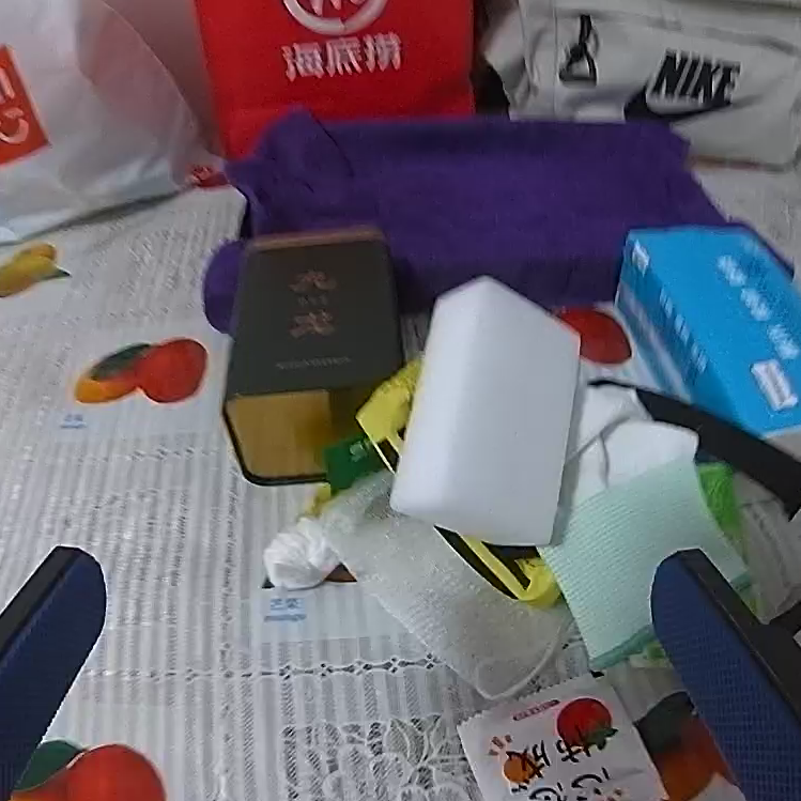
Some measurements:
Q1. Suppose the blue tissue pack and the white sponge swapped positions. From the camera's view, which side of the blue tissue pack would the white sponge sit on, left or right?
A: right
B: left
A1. A

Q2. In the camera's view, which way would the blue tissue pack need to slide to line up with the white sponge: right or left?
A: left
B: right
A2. A

